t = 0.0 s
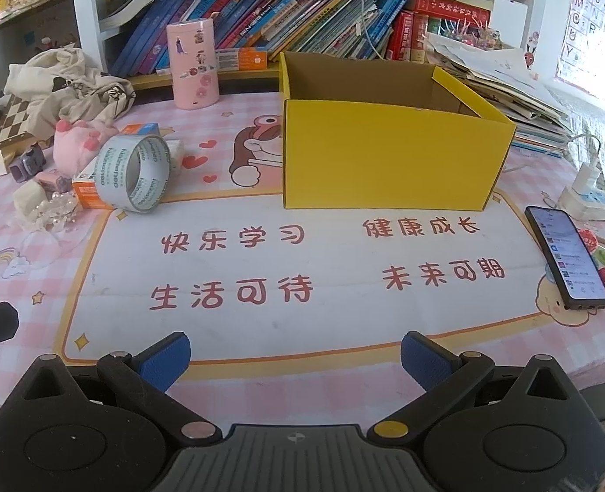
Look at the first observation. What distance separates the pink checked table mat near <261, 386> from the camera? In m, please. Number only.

0.21

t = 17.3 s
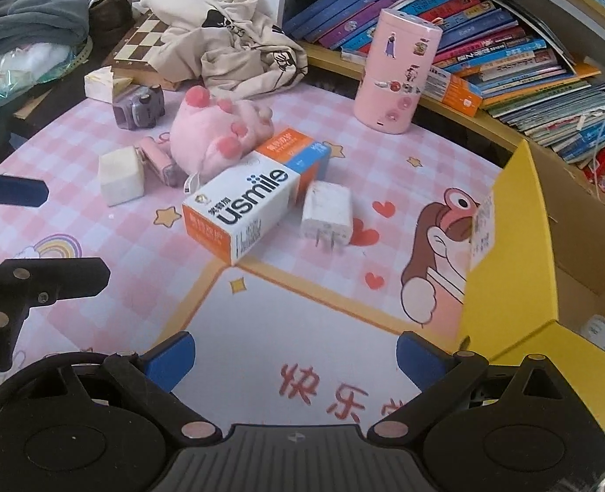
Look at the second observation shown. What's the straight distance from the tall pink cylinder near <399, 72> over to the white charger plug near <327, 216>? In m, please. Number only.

0.23

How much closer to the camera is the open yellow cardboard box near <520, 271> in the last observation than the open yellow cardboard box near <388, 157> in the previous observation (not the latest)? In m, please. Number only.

0.11

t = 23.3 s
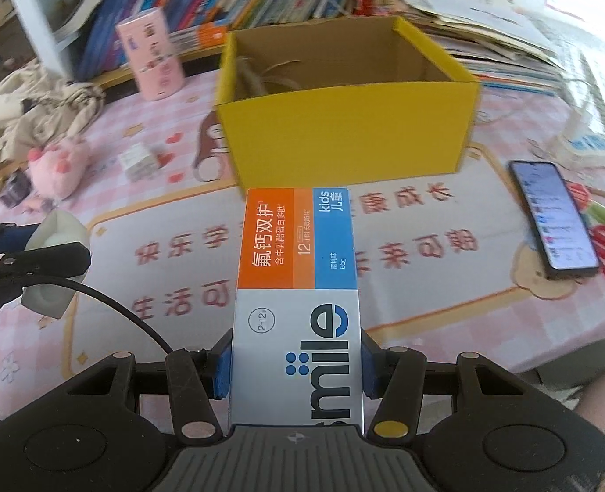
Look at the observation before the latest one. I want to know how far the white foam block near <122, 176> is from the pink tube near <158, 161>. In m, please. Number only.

0.04

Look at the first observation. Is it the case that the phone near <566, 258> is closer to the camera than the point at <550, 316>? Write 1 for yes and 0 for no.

0

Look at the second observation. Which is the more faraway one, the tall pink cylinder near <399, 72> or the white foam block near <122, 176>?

tall pink cylinder

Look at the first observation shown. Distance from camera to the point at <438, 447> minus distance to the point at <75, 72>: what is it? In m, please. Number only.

-0.41

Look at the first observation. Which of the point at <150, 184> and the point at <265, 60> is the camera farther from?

point at <265, 60>

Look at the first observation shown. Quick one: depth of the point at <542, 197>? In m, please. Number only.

0.40

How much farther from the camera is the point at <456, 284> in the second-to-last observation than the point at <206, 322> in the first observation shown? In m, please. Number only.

0.04

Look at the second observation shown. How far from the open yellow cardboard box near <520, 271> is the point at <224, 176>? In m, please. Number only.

0.24

